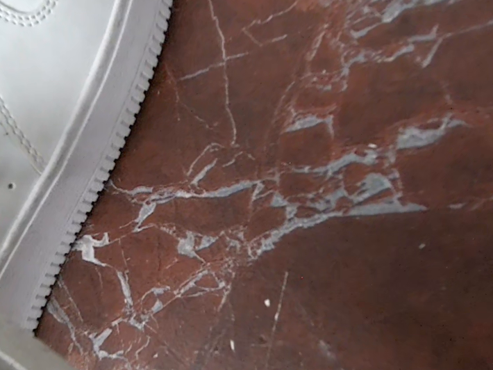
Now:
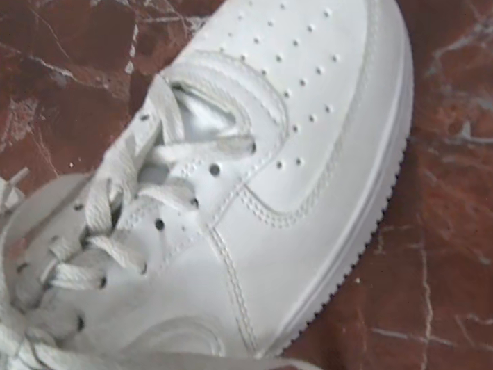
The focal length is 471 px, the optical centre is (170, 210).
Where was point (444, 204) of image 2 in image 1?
out of view
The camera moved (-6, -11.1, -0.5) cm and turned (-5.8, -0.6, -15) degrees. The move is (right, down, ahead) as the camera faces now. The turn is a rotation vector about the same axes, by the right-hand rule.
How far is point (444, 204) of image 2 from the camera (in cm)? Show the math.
In image 1: out of view, so can't triangulate
Depth by eye: about 18.7 cm
